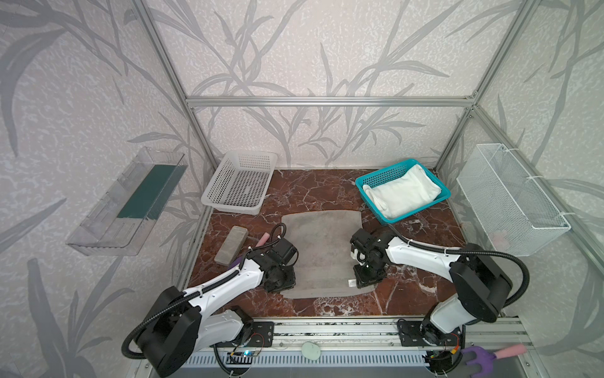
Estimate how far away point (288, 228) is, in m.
0.998
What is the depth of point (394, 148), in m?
1.205
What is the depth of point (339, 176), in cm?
122.1
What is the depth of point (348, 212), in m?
1.046
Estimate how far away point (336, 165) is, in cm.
128.6
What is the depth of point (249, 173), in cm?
122.9
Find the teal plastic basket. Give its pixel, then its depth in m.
(388, 173), 1.129 m
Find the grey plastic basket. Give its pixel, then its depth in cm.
(242, 178), 120.4 cm
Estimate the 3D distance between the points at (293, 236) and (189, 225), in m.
0.479
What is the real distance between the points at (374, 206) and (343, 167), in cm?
38.5
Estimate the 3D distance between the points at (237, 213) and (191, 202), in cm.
21.5
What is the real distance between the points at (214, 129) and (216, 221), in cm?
43.1
